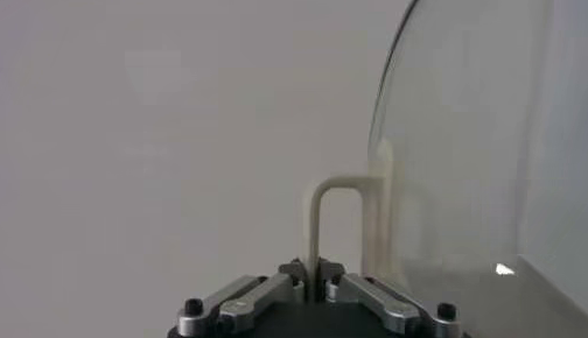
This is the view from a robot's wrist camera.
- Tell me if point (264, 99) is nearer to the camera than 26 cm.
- no
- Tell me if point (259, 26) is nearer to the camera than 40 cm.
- no
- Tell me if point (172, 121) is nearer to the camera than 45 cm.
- no
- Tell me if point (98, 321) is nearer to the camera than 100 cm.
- yes
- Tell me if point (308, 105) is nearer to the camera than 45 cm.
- no
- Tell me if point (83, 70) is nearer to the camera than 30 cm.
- no
